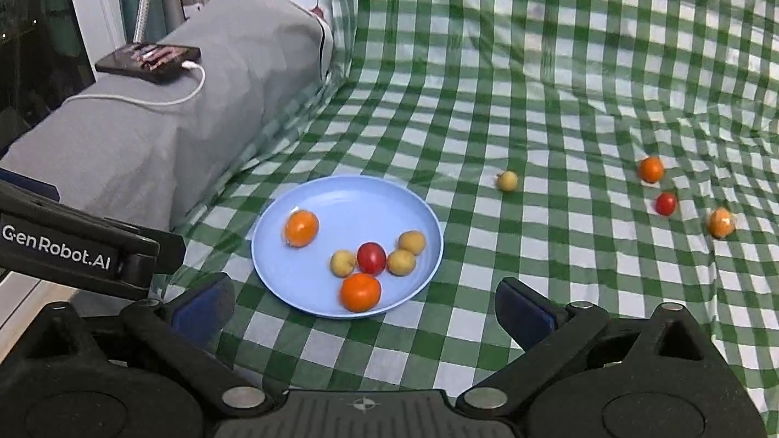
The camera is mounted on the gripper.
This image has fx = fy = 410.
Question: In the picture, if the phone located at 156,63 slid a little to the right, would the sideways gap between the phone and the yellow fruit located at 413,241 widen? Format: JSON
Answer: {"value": "no"}

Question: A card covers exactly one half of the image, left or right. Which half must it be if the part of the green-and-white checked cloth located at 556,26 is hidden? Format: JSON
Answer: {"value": "right"}

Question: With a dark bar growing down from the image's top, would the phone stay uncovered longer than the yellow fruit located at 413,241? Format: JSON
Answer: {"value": "no"}

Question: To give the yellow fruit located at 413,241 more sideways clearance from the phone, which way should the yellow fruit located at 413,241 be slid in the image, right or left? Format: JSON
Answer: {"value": "right"}

